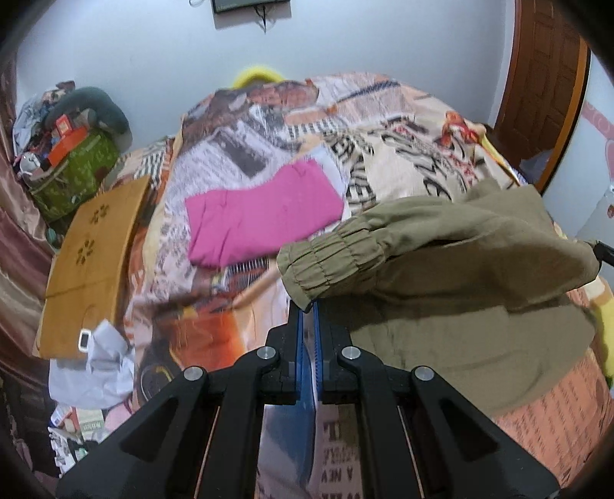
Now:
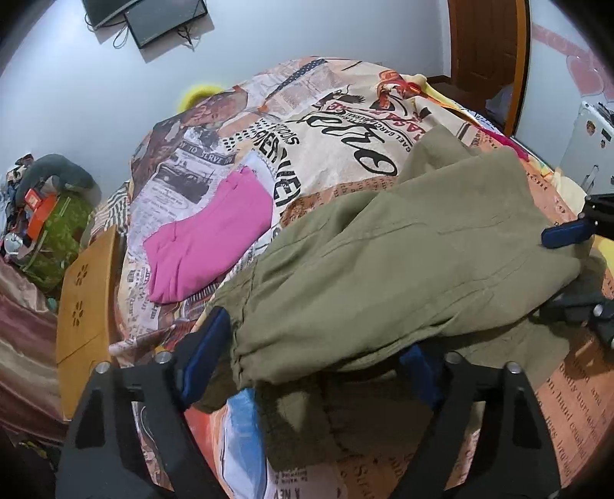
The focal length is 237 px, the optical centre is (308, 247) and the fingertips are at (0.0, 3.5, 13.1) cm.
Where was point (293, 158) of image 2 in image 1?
[368, 166]
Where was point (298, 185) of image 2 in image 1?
[370, 192]
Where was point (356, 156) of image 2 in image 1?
[424, 183]
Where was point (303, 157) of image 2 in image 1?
[376, 168]
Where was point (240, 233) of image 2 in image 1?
[303, 219]
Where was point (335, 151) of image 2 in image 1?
[407, 173]
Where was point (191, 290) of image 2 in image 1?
[237, 260]
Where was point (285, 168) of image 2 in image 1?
[359, 173]
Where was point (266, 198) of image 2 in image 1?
[334, 194]
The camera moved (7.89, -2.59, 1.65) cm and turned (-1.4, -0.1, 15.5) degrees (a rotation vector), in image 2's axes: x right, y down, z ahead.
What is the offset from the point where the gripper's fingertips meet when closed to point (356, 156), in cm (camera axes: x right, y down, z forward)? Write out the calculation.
Same point in image 1: (424, 183)
Lens distortion: too large to triangulate
Depth by eye ~ 30.1 cm
Right of the camera ~ 6.6 cm
Down from the camera ~ -12.4 cm
From the fingertips = (right, down, depth) - fingertips = (6.6, -12.4, 30.1) - (0.0, 3.5, 13.1) = (6.6, -15.9, 17.0) cm
Is that point where the fingertips would close? no
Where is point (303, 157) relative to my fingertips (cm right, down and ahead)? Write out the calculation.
Same point in image 1: (376, 168)
Lens distortion: too large to triangulate
Depth by eye ~ 33.0 cm
Right of the camera ~ -0.7 cm
Down from the camera ~ -13.3 cm
From the fingertips = (right, down, depth) - fingertips = (-0.7, -13.3, 33.0) - (0.0, 3.5, 13.1) = (-0.7, -16.8, 19.9) cm
Is that point where the fingertips would close? no
